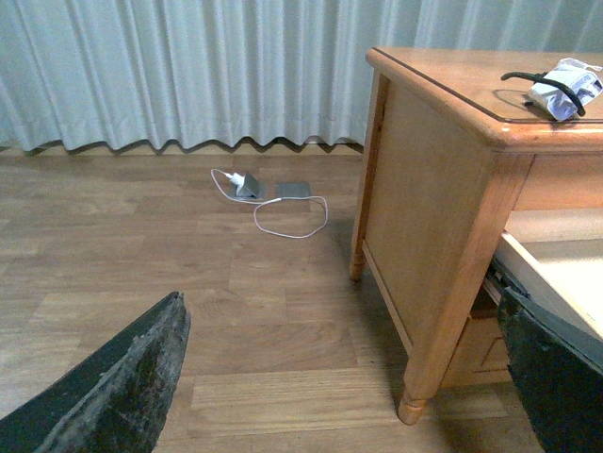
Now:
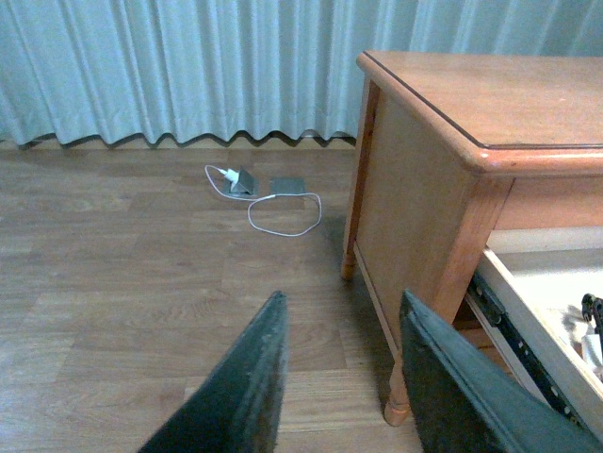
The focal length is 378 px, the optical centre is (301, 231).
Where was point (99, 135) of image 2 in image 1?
[105, 141]
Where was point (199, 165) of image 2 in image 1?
[204, 170]
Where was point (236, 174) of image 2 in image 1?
[242, 178]
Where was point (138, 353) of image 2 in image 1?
hidden
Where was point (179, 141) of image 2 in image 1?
[184, 147]
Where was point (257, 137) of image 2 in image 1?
[262, 143]
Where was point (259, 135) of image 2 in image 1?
[264, 141]
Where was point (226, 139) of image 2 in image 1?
[231, 145]
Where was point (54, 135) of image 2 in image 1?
[60, 141]
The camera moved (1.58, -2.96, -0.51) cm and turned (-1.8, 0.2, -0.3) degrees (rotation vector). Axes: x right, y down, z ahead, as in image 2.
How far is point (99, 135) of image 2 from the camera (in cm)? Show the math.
Same point in image 1: (105, 141)
Lens distortion: small
Without the rotation = (105, 141) rotated by (1.8, -0.2, 0.3) degrees = (102, 127)
Disparity in y = 127 − 135 = -8 px, too small to triangulate
Estimated depth ≈ 153.5 cm
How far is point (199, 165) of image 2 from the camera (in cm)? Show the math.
Same point in image 1: (204, 170)
Lens distortion: small
Without the rotation = (204, 170) rotated by (1.8, -0.2, 0.3) degrees = (202, 157)
Disparity in y = 157 − 165 = -8 px, too small to triangulate
Estimated depth ≈ 146.3 cm
